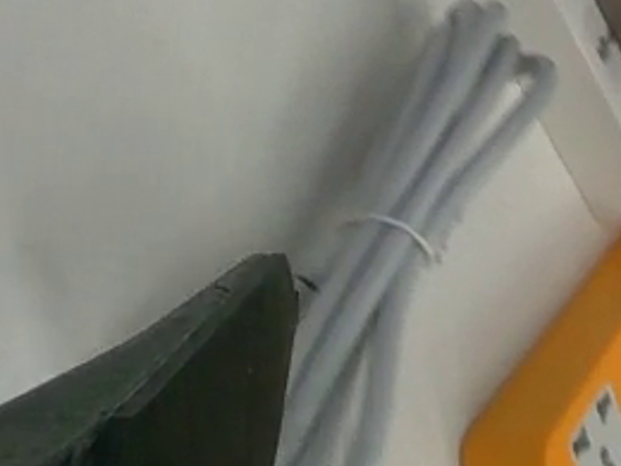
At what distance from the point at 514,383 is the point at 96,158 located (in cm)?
16.6

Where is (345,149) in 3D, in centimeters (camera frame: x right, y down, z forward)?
(1.1, -2.4, 29.9)

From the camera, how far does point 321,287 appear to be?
0.818ft

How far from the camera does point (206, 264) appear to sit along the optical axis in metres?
0.261

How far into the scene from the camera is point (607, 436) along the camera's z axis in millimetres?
332

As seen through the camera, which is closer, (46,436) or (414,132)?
(46,436)

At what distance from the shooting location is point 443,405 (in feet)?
1.054

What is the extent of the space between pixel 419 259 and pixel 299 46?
0.073 meters

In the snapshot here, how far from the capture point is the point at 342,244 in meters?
0.256

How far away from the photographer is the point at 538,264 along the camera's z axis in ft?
1.203

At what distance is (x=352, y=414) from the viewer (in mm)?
234

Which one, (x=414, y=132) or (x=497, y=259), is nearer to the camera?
(x=414, y=132)

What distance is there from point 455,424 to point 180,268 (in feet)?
0.377

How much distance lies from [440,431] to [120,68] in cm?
14.8

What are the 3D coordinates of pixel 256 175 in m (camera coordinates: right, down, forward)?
(-0.013, -0.015, 0.275)

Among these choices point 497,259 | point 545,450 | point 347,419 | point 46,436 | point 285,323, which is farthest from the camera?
point 497,259

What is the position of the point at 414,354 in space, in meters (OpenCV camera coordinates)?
(0.032, 0.036, 0.314)

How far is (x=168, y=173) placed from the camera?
255 mm

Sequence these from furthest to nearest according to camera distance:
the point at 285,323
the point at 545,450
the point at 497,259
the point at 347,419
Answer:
the point at 497,259
the point at 545,450
the point at 347,419
the point at 285,323

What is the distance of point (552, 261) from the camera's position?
374mm

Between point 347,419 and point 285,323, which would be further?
point 347,419

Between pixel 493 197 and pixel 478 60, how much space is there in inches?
3.35

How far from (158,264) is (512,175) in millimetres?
153
